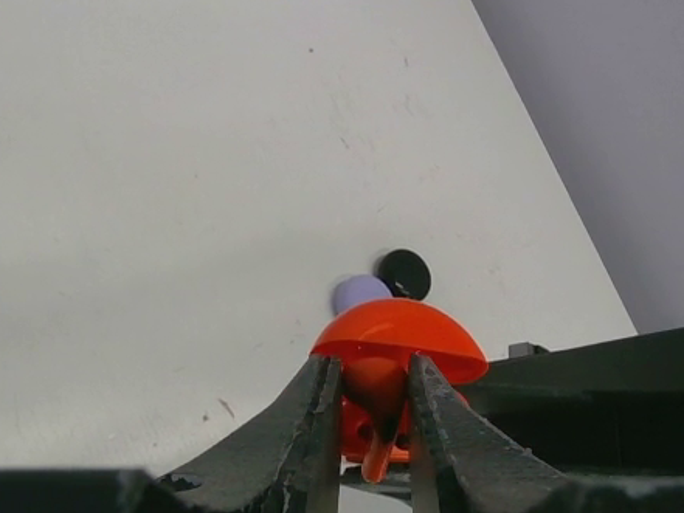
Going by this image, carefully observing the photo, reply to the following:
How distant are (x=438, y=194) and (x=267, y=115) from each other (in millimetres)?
178

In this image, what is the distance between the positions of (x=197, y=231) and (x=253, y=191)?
0.061m

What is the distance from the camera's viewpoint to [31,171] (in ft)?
1.317

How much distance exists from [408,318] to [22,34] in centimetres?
40.6

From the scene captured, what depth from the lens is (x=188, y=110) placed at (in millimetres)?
480

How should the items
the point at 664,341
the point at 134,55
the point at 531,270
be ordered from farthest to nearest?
the point at 531,270 → the point at 134,55 → the point at 664,341

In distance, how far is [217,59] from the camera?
20.29 inches

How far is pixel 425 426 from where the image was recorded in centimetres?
9.7

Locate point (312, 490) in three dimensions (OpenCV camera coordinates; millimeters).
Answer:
(-4, 34, 87)

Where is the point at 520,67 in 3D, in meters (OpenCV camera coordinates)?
(0.224, -0.236, 0.764)

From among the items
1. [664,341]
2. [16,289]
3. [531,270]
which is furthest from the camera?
[531,270]

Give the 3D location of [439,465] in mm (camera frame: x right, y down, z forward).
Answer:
(13, 28, 80)

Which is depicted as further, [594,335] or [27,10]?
[594,335]

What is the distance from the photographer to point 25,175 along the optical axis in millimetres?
398

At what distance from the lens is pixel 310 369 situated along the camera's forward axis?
0.130 metres

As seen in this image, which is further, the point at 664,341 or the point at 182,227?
the point at 182,227

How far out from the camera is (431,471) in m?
0.081

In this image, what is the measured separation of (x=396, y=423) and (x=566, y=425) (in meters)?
0.084

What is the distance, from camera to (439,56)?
0.676 m

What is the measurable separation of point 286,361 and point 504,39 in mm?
544

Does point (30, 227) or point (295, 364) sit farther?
point (295, 364)

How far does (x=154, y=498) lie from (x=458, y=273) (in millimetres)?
534

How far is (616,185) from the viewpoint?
2.287 feet
